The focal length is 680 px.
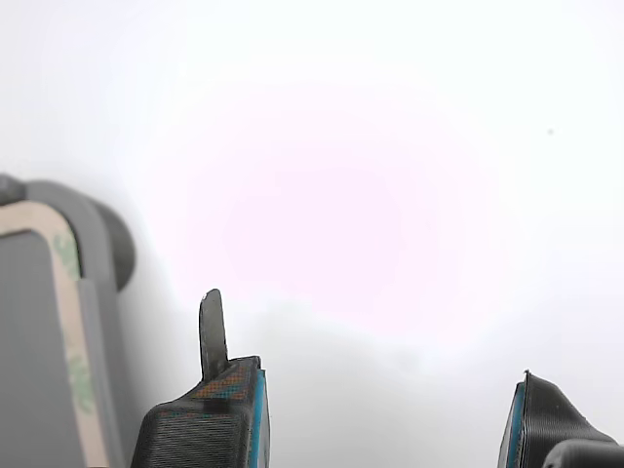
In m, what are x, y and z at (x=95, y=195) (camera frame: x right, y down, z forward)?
(-0.105, -0.025, 0.293)

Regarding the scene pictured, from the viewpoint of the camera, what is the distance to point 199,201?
0.29 m

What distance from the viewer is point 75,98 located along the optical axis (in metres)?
0.29

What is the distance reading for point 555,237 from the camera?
11.81 inches

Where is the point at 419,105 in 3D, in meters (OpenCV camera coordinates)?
(0.044, -0.066, 0.300)

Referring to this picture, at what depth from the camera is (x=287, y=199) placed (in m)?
0.30

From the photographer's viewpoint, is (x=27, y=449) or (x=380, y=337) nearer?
(x=27, y=449)

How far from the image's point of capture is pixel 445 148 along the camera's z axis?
0.30 m

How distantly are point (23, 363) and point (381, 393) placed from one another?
15.6 cm

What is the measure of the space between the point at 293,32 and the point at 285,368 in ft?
0.50

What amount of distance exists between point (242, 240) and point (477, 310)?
0.360 ft

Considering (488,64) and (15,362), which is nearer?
(15,362)

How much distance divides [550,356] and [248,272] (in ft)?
0.48

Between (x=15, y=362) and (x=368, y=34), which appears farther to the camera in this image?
(x=368, y=34)

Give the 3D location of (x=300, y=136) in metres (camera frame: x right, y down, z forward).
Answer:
(-0.010, -0.051, 0.298)

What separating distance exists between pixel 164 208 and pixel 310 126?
0.07 metres

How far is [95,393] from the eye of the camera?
22.5 cm

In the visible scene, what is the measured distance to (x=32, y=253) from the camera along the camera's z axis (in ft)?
0.77

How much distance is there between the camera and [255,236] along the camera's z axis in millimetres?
295

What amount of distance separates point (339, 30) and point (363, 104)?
3.8cm

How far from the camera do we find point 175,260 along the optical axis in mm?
294
